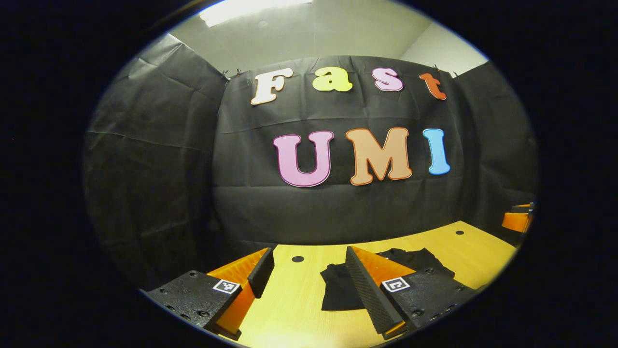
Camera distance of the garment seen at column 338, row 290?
The garment seen at column 338, row 290 lies at roughly 33.1 centimetres from the camera.
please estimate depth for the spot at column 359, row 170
In camera coordinates, the spot at column 359, row 170 has a depth of 68.7 centimetres.
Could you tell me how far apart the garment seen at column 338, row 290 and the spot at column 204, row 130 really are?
From the garment seen at column 338, row 290 to the spot at column 204, row 130 it is 104.5 centimetres.
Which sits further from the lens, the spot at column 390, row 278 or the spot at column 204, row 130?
Of the spot at column 204, row 130 and the spot at column 390, row 278, the one farther from the camera is the spot at column 204, row 130.
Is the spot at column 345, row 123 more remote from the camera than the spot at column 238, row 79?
no
